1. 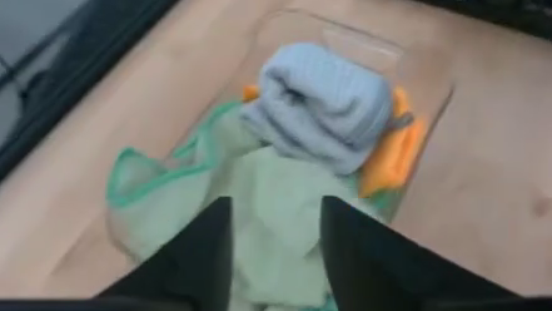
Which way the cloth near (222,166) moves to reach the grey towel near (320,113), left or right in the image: right.
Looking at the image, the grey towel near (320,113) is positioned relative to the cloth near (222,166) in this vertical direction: up.
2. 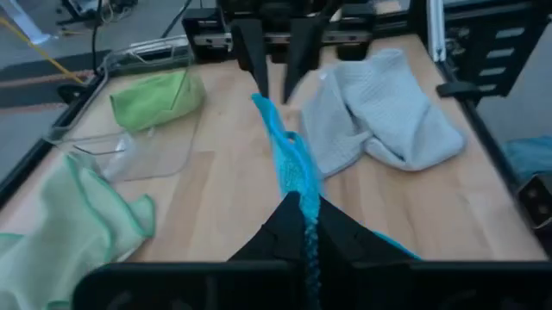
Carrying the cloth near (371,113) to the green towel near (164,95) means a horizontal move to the left in the frame.
